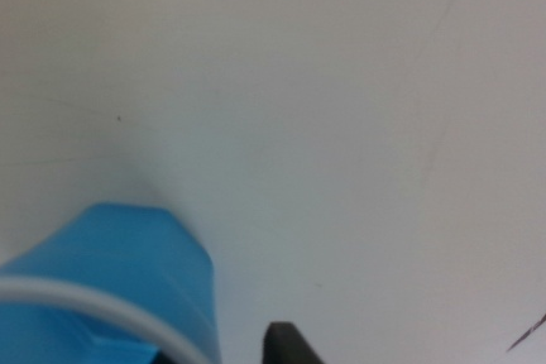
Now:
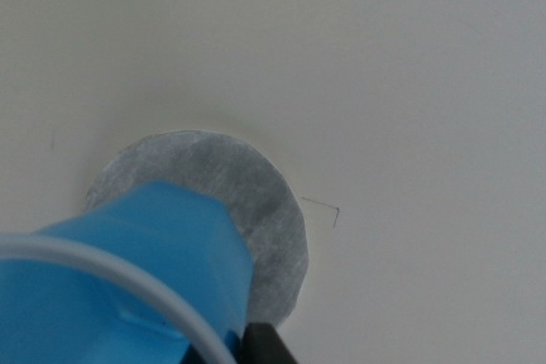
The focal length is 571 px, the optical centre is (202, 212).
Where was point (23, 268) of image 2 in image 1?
moved
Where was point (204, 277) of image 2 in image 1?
moved
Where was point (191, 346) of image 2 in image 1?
on the gripper
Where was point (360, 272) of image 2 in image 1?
out of view
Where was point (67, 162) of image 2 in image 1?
out of view
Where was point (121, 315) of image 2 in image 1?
moved
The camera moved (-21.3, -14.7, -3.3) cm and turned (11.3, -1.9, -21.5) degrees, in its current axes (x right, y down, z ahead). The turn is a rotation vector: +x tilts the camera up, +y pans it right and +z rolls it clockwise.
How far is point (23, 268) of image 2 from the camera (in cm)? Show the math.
Same point in image 1: it moved, so can't triangulate
Estimated depth: about 17.2 cm
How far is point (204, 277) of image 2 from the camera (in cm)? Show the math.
Same point in image 1: it moved, so can't triangulate
Estimated depth: about 18.9 cm
